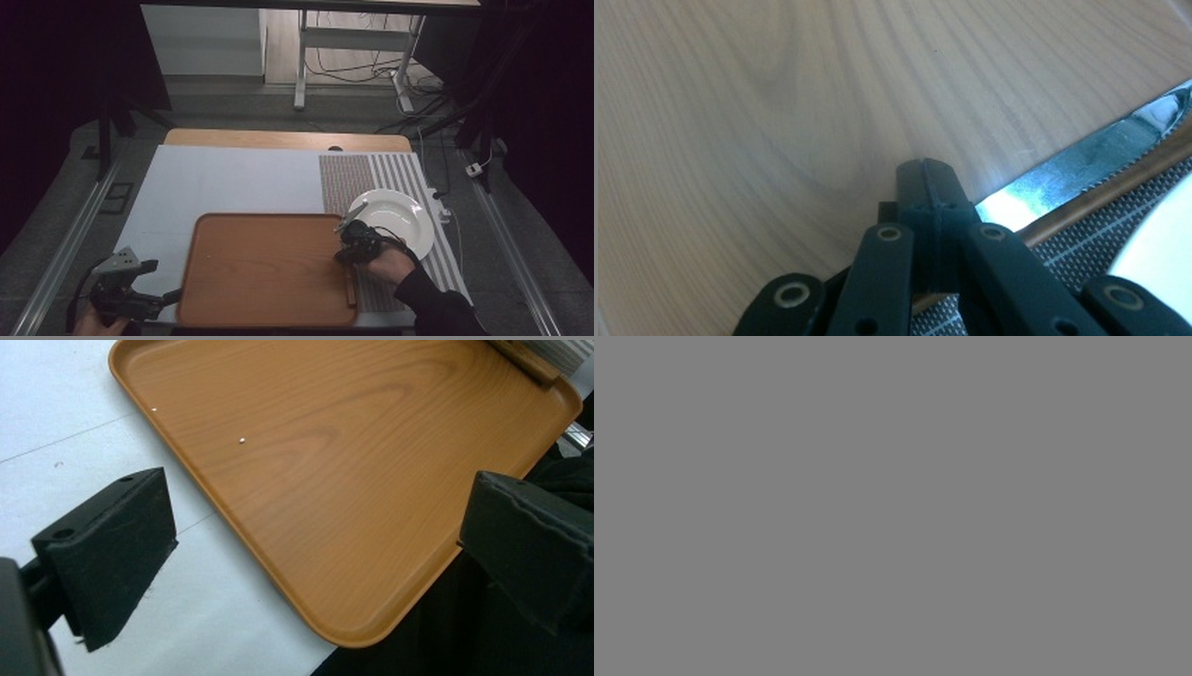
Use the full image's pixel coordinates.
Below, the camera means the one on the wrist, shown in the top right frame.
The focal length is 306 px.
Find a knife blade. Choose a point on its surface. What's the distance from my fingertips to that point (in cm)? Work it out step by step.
Where the fingertips would meet: at (918, 185), depth ~ 11.2 cm
Knife blade: at (1088, 150), depth ~ 10.6 cm
Forward = object depth - fingertip depth = 10.6 - 11.2 = -0.6 cm
Right of the fingertips ~ 5.9 cm
Down from the fingertips ~ -1.3 cm
Straight-line distance = sqrt(forward**2 + right**2 + down**2) = sqrt((-0.6)**2 + 5.9**2 + (-1.3)**2) = 6.1 cm
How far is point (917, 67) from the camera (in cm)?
11.7
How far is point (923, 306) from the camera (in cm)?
10.8
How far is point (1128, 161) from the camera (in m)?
0.10
